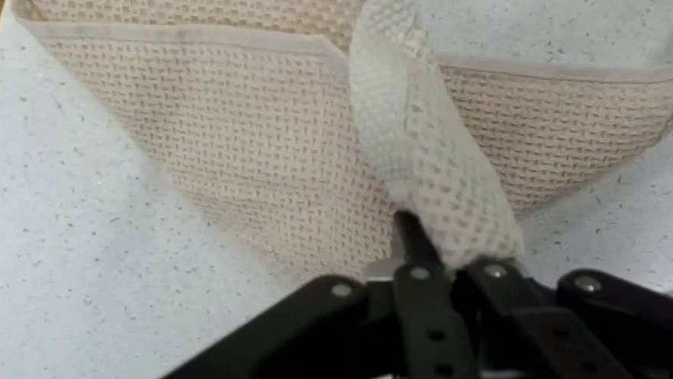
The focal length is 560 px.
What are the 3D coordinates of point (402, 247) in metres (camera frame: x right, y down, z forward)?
(0.017, 0.015, 0.148)

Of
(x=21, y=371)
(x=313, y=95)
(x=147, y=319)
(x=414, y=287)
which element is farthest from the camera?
(x=21, y=371)

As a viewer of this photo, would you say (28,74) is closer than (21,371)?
Yes

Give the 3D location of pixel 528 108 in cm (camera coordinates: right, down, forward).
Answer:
(8.6, -3.7, 25.4)

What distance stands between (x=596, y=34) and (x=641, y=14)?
2.0 cm

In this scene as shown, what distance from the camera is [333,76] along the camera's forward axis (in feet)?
0.78

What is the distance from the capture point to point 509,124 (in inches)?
10.15

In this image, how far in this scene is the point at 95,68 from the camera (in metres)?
0.25

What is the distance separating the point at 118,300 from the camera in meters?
0.33

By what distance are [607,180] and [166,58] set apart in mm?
219

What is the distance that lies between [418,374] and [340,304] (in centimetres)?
3.0

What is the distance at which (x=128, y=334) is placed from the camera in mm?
343

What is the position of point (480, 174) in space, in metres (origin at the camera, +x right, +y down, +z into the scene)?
(0.040, -0.004, 0.157)

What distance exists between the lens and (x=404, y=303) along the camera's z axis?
110mm

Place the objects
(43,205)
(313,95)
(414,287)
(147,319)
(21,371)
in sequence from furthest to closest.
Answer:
(21,371)
(147,319)
(43,205)
(313,95)
(414,287)

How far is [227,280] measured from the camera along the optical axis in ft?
1.05

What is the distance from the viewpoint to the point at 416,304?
10.9 cm

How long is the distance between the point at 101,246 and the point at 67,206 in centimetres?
2.9

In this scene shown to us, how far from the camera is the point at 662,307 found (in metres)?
0.11

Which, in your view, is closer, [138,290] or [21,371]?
[138,290]

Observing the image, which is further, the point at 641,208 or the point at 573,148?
the point at 641,208

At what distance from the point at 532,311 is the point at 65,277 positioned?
299 millimetres

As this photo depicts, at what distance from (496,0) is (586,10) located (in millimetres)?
40
